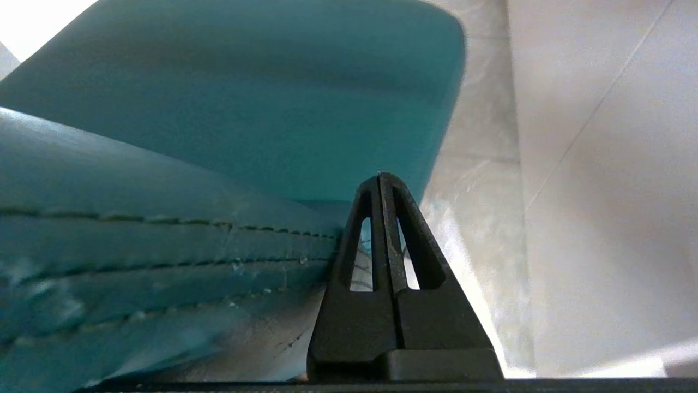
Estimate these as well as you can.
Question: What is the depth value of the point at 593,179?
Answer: about 19.3 inches

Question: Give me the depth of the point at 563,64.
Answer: about 25.9 inches

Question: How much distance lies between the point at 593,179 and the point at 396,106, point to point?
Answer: about 15.0 inches

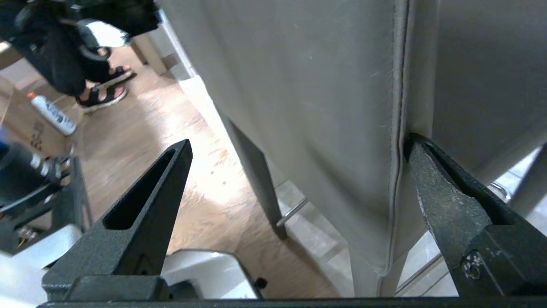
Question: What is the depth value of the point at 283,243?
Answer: about 32.2 inches

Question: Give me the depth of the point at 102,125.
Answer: about 72.1 inches

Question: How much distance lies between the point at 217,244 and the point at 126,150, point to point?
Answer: about 38.2 inches

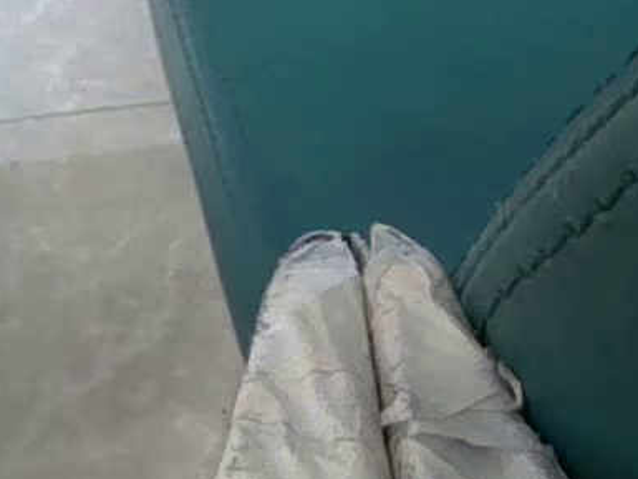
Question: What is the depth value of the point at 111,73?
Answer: about 47.9 inches

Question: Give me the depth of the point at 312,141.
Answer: about 9.1 inches

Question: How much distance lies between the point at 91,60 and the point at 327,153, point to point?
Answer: about 41.5 inches

